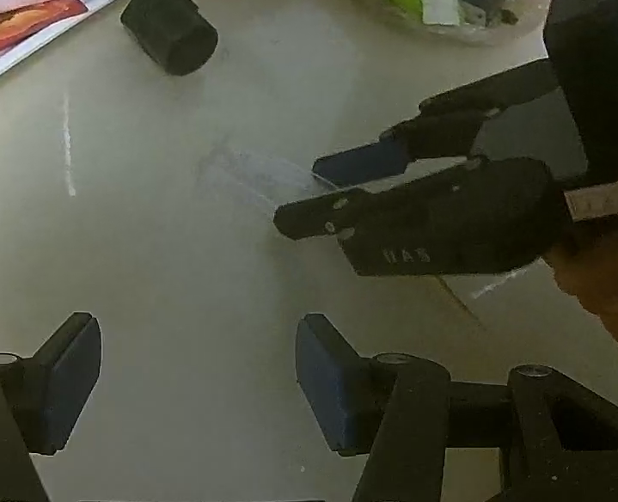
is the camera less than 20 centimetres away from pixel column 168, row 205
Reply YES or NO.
NO
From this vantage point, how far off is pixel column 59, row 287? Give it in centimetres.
26.5 centimetres
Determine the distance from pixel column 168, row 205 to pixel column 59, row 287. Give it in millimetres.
72 millimetres
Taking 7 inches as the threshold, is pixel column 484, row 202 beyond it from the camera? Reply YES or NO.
YES
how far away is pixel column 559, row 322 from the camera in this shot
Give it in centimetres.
33.9 centimetres
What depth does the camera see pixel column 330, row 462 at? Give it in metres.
0.256 metres
